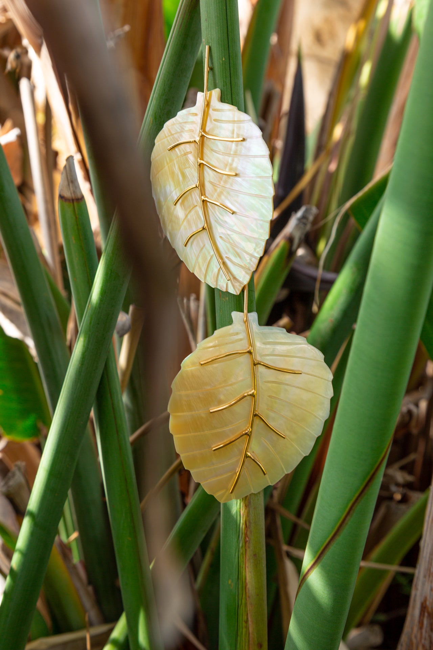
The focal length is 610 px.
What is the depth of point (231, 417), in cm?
14.7
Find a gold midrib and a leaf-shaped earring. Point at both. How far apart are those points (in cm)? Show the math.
Gold midrib: pixel (208, 164), depth ≈ 14.3 cm
Leaf-shaped earring: pixel (213, 190), depth ≈ 14.4 cm
Difference across the image ≈ 0.6 cm
Depth difference = 14.4 - 14.3 = 0.1 cm
Distance = √(difference across the image² + depth difference²) = √(0.6² + 0.1²) = 0.6 cm
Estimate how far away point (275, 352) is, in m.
0.147
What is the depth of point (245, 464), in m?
0.148
